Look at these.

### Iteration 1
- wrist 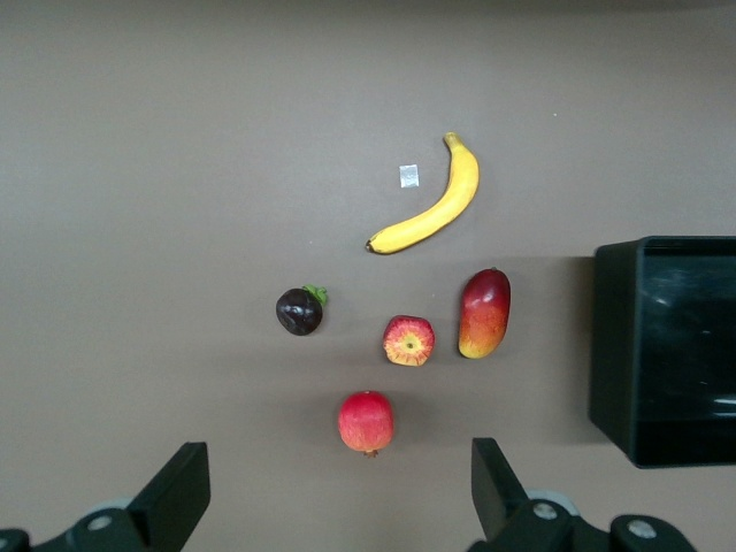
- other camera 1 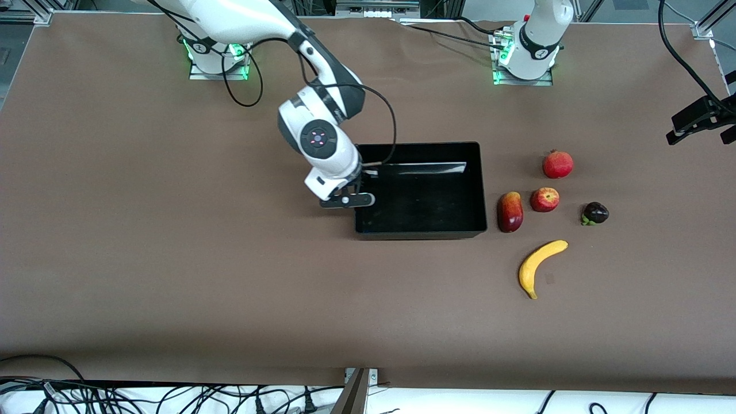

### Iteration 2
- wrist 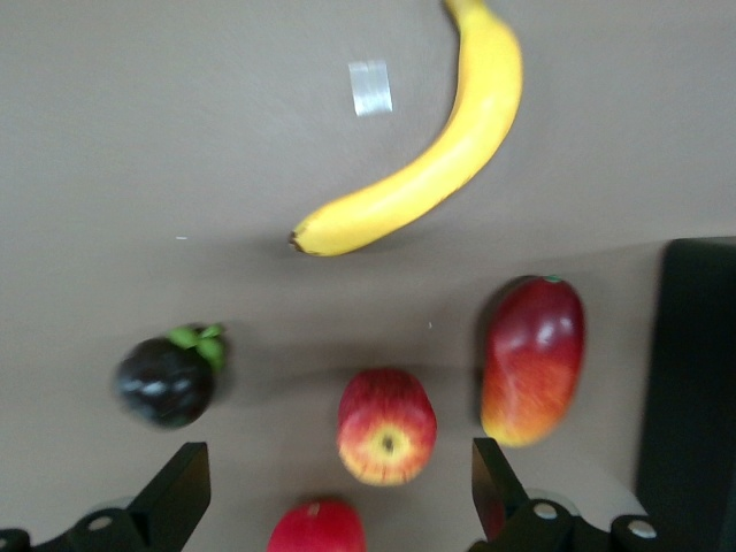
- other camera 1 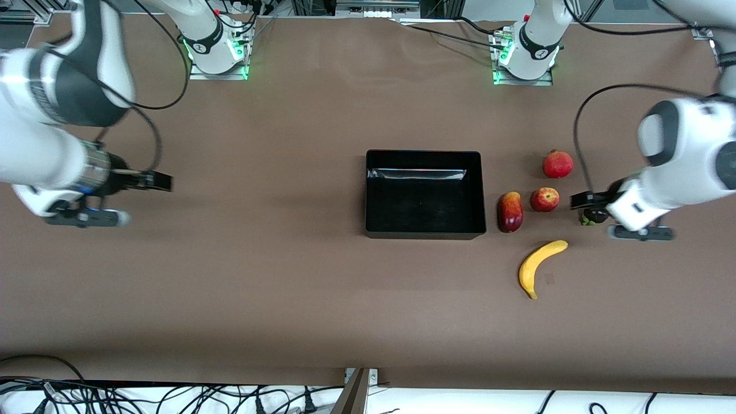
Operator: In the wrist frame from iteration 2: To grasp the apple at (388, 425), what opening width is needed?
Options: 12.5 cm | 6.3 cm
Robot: 6.3 cm
